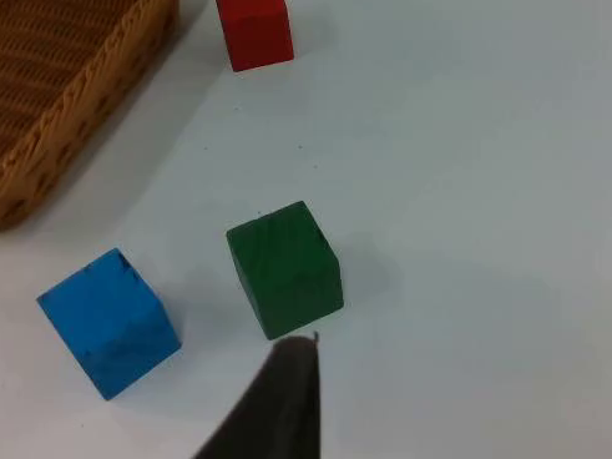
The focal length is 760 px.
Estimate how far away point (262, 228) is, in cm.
42.6
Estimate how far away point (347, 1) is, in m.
0.633
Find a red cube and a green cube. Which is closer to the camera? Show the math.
Red cube: pixel (251, 4), depth ≈ 55.5 cm
Green cube: pixel (284, 260), depth ≈ 41.1 cm
Depths: 41.1 < 55.5
Closer to the camera: green cube
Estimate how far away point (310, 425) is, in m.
0.102
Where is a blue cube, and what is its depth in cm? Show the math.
Pixel: (105, 312)
Opposite edges: (77, 272), (147, 371)
Size in pixels = √((147 - 77)² + (371 - 272)²) = 121 px
True size ≈ 6.7 cm
Distance = focal length × true size / size in pixels = 760 × 6.7 / 121 = 42.1 cm
